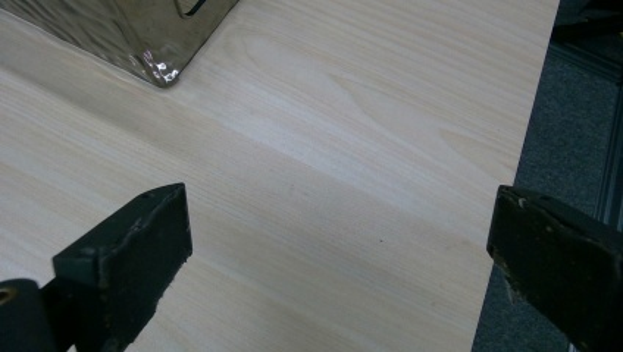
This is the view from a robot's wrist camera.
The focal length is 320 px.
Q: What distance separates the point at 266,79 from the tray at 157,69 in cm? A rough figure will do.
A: 7 centimeters.
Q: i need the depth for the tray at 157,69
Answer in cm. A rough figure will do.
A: 20 centimeters.
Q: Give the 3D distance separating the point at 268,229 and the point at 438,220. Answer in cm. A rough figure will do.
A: 11 centimeters.
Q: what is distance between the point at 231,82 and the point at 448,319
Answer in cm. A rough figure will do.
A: 20 centimeters.
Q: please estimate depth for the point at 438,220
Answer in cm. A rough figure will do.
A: 20 centimeters.
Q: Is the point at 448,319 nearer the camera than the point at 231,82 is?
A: Yes.
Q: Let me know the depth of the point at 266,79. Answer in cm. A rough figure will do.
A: 22 centimeters.
